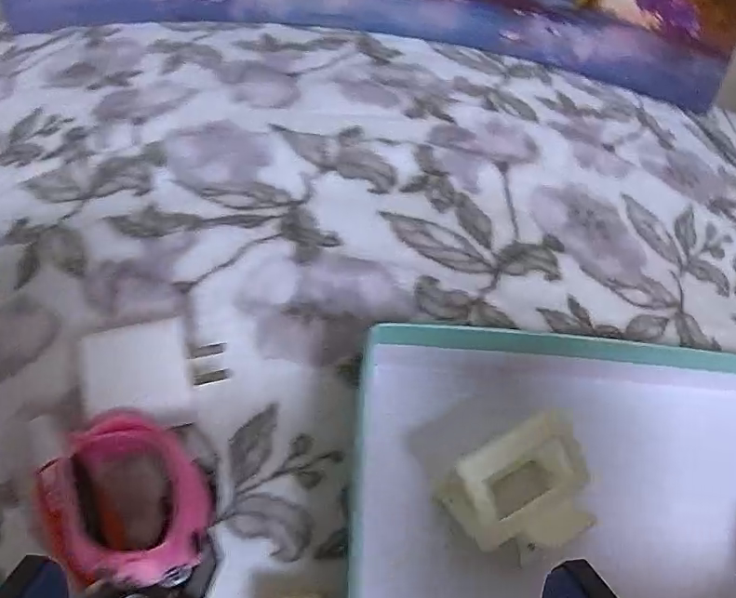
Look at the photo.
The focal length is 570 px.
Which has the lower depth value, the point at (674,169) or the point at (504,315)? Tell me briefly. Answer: The point at (504,315) is closest.
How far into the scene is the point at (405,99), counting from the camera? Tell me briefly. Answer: I'd say 13.7 in.
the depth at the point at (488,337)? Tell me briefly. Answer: About 8.9 in.
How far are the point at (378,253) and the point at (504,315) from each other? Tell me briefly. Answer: roughly 2.6 in
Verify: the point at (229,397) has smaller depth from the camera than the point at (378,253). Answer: yes
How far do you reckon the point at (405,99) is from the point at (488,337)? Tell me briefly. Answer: roughly 7.4 in
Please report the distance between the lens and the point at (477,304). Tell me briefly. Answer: Looks like 10.4 in.
